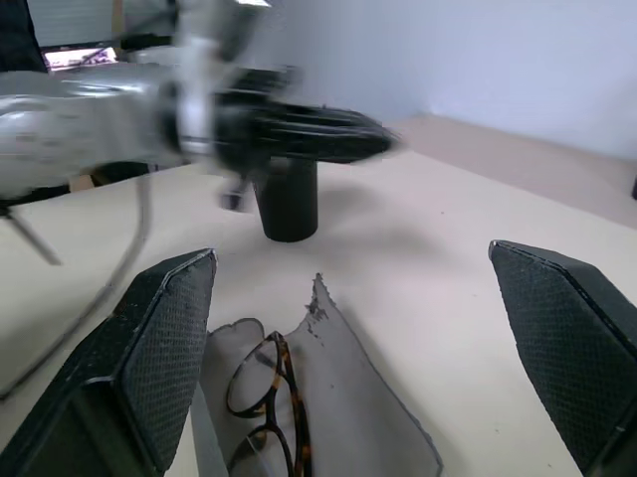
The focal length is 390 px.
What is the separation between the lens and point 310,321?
30.0 cm

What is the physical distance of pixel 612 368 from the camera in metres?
0.061

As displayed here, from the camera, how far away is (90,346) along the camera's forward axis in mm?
62

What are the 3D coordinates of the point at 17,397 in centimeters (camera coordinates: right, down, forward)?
(-20.0, 10.8, 26.2)

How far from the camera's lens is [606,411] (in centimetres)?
6.2

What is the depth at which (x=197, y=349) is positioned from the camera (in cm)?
8.5

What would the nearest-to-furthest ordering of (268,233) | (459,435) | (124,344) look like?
(124,344), (459,435), (268,233)

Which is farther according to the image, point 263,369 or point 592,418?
point 263,369

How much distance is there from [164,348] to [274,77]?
219 millimetres

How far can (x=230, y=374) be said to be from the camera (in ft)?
0.876

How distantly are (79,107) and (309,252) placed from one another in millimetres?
234

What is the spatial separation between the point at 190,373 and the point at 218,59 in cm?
19.8

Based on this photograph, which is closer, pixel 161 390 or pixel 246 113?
pixel 161 390

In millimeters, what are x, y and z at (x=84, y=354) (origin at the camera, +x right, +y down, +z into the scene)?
(-36, 18, 61)

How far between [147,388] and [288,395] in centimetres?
20.3

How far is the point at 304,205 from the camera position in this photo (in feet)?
1.319

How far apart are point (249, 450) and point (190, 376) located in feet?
0.556

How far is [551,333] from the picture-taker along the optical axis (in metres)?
0.076

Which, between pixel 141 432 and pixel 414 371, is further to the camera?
pixel 414 371

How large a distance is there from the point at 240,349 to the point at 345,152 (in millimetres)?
157

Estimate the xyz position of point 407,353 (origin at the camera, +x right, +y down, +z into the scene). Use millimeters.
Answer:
(64, 79, 267)

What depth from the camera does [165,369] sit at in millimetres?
69

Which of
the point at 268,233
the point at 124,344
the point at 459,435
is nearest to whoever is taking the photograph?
the point at 124,344
